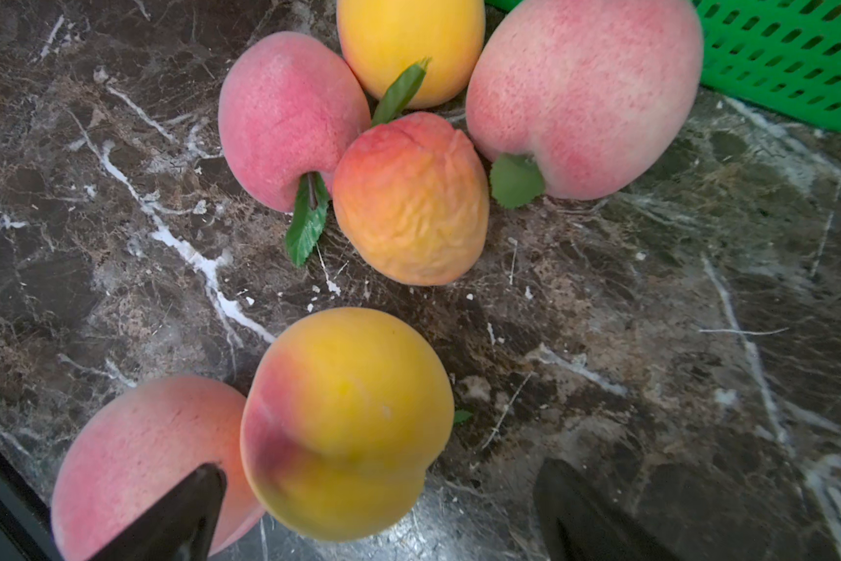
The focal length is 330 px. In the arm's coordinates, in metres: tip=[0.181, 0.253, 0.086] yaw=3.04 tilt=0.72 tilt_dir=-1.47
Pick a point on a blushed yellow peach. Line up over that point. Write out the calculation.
Blushed yellow peach: pixel (346, 420)
Going straight down, the gripper lands at: (388, 470)
Error right in the image ~ -0.012 m
Error up in the image ~ 0.015 m
Image right, in the arm's axes = (cos(yaw), sin(yaw)) = (cos(3.04), sin(3.04)) = (-0.995, 0.101)
Image up, in the arm's axes = (-sin(yaw), cos(yaw)) = (-0.101, -0.995)
Move = error right * image right + error up * image up = -0.012 * (-0.995, 0.101) + 0.015 * (-0.101, -0.995) = (0.010, -0.016) m
Goal = tip + move = (0.181, 0.253) + (0.010, -0.016) = (0.191, 0.237) m
Length of the move = sqrt(0.010**2 + (-0.016)**2) = 0.019 m
Lined up before the move (within 0.02 m)? 0.019 < 0.02, so yes
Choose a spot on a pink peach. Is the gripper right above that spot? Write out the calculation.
Pink peach: pixel (143, 457)
Going straight down, the gripper lands at: (388, 470)
Error right in the image ~ -0.086 m
Error up in the image ~ 0.000 m
Image right, in the arm's axes = (cos(yaw), sin(yaw)) = (cos(3.04), sin(3.04)) = (-0.995, 0.101)
Image up, in the arm's axes = (-sin(yaw), cos(yaw)) = (-0.101, -0.995)
Move = error right * image right + error up * image up = -0.086 * (-0.995, 0.101) + 0.000 * (-0.101, -0.995) = (0.086, -0.009) m
Goal = tip + move = (0.181, 0.253) + (0.086, -0.009) = (0.267, 0.244) m
Length of the move = sqrt(0.086**2 + (-0.009)**2) = 0.086 m
Lined up (within 0.02 m)? 0.086 >= 0.02, so no
